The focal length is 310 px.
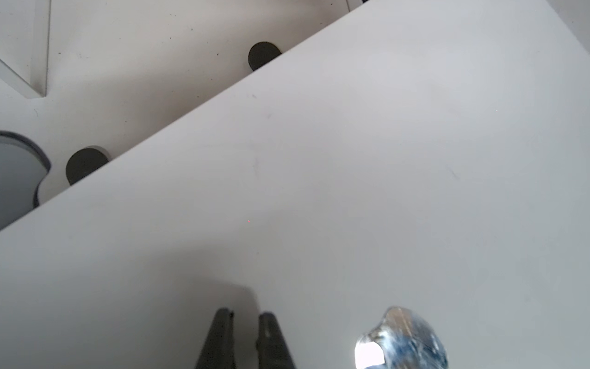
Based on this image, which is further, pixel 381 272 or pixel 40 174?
pixel 381 272

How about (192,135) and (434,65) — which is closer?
(192,135)

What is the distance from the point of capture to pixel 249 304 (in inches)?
4.52

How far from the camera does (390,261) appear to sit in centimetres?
12.8

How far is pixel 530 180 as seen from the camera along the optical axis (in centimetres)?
15.1

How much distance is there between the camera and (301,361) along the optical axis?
0.12 m

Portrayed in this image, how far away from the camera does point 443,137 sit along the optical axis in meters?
0.14

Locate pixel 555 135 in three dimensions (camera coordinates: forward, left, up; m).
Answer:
(0.158, -0.116, 0.022)

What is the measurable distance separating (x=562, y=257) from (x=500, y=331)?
0.04m

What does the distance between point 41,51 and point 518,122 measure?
323 millimetres

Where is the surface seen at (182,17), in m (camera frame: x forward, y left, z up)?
(0.253, 0.100, 0.139)

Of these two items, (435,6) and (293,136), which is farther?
(435,6)

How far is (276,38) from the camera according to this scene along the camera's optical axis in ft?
0.89

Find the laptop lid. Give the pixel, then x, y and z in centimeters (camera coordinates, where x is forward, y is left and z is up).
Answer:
[386,165], at (13.4, -3.6, 0.8)

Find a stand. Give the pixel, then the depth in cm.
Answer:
[41, 25], 22.2 cm

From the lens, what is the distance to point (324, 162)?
0.415 feet

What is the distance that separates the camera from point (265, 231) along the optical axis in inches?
4.64

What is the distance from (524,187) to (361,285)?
84mm

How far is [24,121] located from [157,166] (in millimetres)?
191
